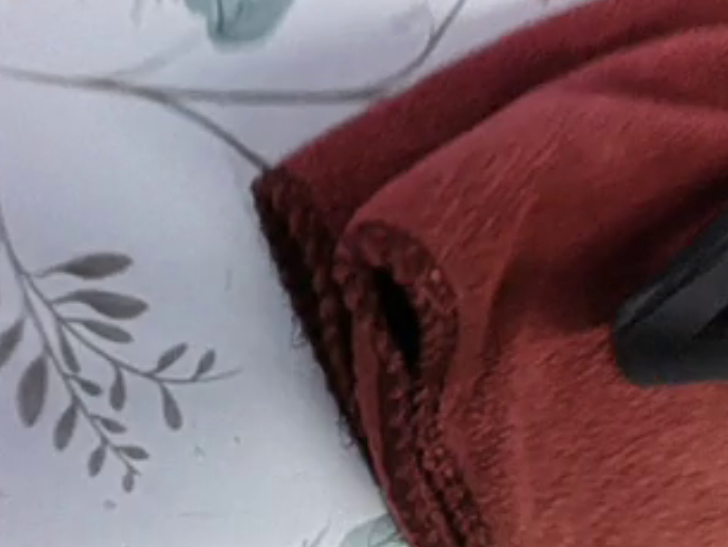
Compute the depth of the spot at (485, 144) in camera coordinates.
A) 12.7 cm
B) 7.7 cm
A
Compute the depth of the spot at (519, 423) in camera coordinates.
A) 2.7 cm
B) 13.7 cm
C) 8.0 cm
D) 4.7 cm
B
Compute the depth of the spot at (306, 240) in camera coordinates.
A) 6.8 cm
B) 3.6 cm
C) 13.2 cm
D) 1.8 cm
C
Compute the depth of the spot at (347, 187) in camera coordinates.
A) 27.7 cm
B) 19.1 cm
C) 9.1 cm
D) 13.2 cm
D
